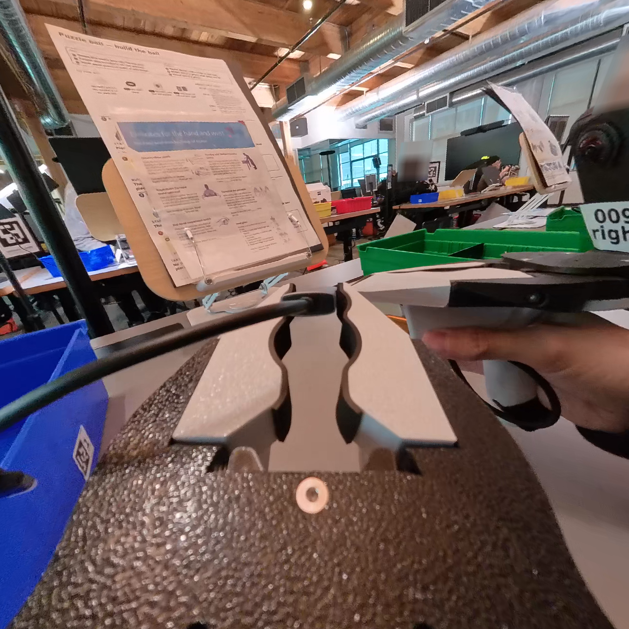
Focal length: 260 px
* **nearer item, the spot at pixel column 359, row 18 vs the spot at pixel column 236, row 327:** spot at pixel column 236, row 327
* **the spot at pixel column 509, row 66 depth (cm):** 483.0
* **line length the spot at pixel column 258, row 370 to the spot at pixel column 509, row 66 (cm):** 750.4
* **the spot at pixel column 479, row 22 camera depth (cm):** 429.9
* **camera depth of the spot at pixel column 318, row 598 (cm):** 3.9
* **nearer of the spot at pixel column 258, row 370 and the spot at pixel column 107, row 111:** spot at pixel column 258, row 370
